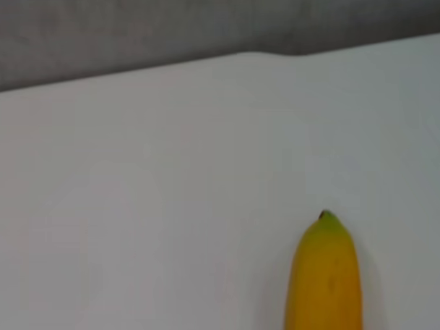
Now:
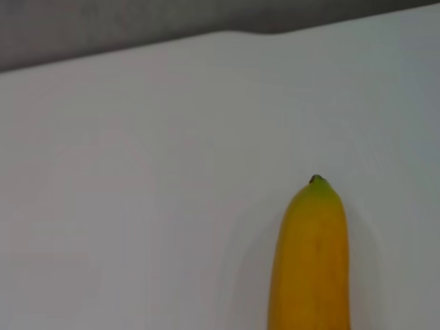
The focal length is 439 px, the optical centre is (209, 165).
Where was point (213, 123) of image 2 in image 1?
[246, 131]
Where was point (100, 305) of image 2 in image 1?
[134, 307]
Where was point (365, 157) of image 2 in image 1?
[402, 171]
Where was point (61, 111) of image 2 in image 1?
[96, 115]
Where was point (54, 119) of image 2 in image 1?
[89, 123]
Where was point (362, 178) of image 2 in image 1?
[399, 192]
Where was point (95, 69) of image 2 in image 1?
[129, 75]
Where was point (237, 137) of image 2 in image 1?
[271, 146]
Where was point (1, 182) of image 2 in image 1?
[37, 182]
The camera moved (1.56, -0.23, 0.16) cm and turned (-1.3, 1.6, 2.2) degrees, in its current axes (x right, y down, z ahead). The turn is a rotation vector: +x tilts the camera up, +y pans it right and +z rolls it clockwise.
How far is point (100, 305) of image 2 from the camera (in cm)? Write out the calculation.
In image 1: (134, 307)
Lens distortion: small
Corrected for the turn = (134, 307) rotated by (1.3, -1.6, -2.2) degrees = (127, 300)
Disparity in x = 127 - 100 = 27 px
Pixels from centre = 127 - 209 = -82 px
Depth = (focal length * move right - pixels from centre * move ahead) / disparity = (439 * 1.56 - (-82) * 0.16) / 27 = (684.84 - (-13.12)) / 27 = 697.96 / 27 = 25.9 cm
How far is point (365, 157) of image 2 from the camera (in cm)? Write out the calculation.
In image 1: (402, 171)
Lens distortion: small
Corrected for the turn = (402, 171) rotated by (1.3, -1.6, -2.2) degrees = (387, 154)
Disparity in x = 387 - 365 = 22 px
Pixels from centre = 387 - 209 = 178 px
Depth = (focal length * move right - pixels from centre * move ahead) / disparity = (439 * 1.56 - 178 * 0.16) / 22 = (684.84 - 28.48) / 22 = 656.36 / 22 = 29.8 cm
